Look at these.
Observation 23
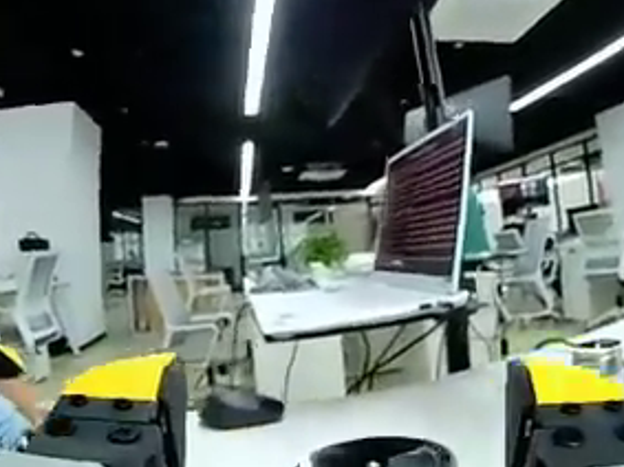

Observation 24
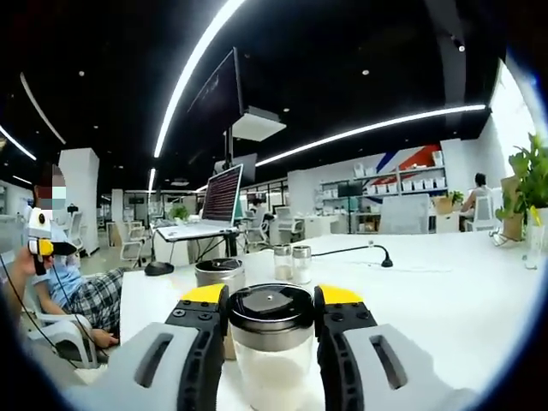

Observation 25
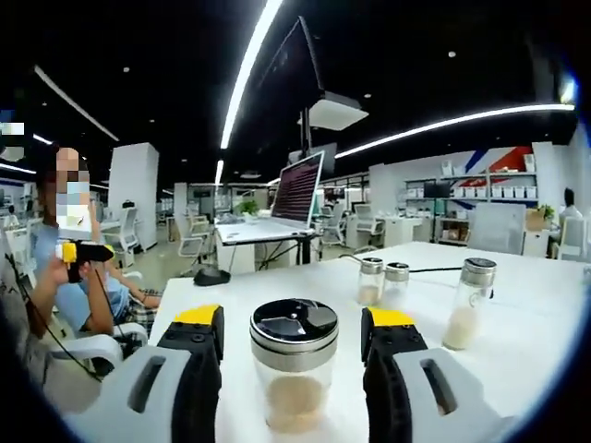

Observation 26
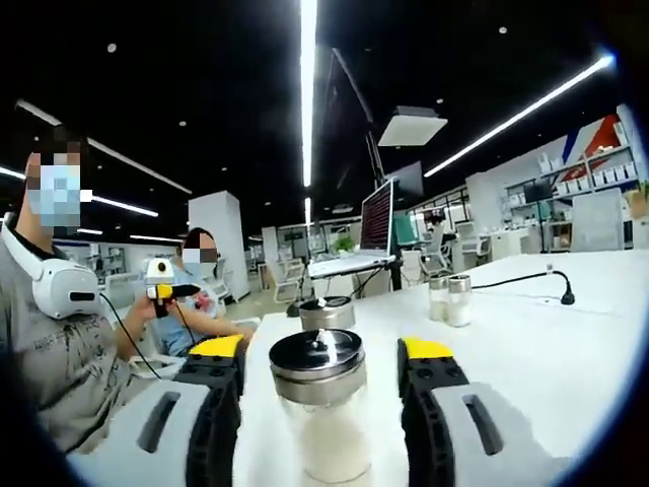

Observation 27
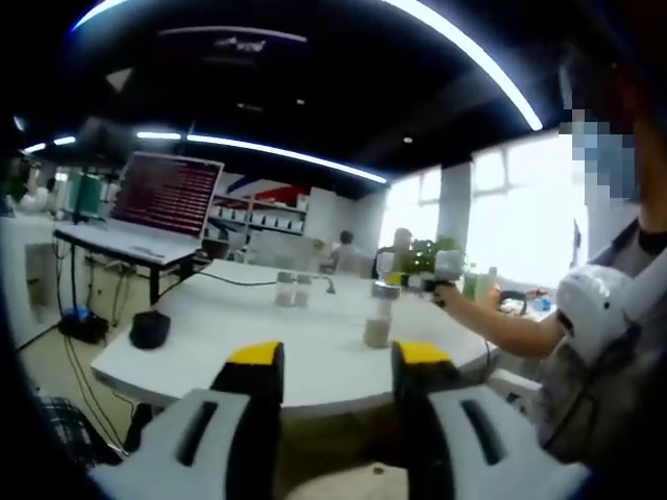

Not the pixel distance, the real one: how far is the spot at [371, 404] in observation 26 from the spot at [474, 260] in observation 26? approximately 3.86 m
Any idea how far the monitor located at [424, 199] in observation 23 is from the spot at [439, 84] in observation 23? approximately 0.22 m
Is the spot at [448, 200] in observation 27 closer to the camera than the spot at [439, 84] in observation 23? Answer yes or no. no
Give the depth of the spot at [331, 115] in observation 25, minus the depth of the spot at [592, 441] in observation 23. 2.89 m
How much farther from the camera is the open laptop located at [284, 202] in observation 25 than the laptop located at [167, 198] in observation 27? 0.31 m
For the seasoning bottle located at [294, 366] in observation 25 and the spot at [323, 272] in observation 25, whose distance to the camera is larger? the spot at [323, 272] in observation 25
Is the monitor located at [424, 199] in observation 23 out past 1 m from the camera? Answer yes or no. no
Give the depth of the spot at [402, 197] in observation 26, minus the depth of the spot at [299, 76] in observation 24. -0.35 m
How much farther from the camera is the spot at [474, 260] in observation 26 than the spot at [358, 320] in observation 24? 2.98 m
